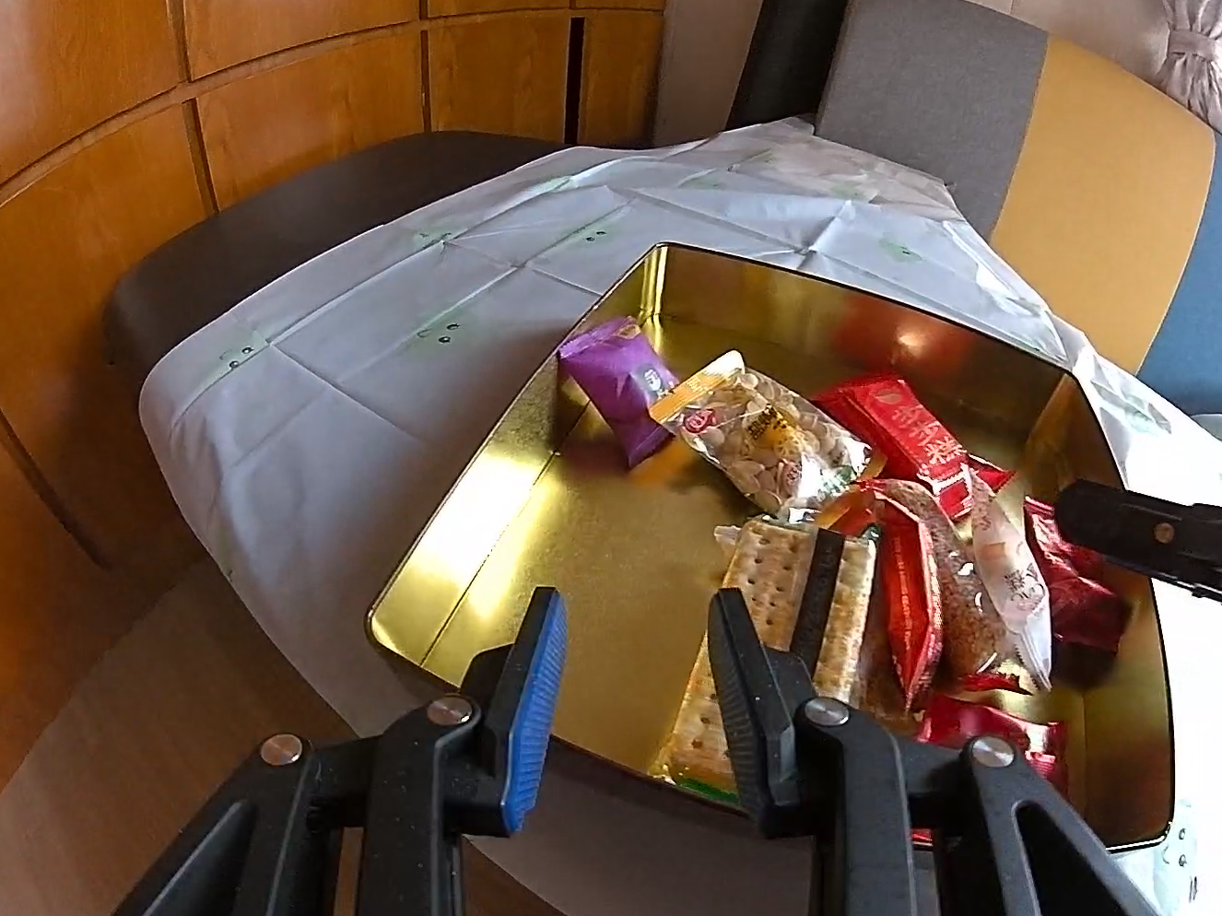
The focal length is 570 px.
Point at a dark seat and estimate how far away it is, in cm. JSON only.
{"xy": [195, 276], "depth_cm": 38.7}
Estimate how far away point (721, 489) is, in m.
0.255
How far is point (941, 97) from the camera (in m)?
0.748
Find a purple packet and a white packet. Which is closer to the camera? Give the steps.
Purple packet: pixel (620, 372), depth: about 24.9 cm
White packet: pixel (1009, 572), depth: about 17.6 cm
Compare the depths: 17.6 < 24.9
Closer to the camera: white packet
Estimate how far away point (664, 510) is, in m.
0.245
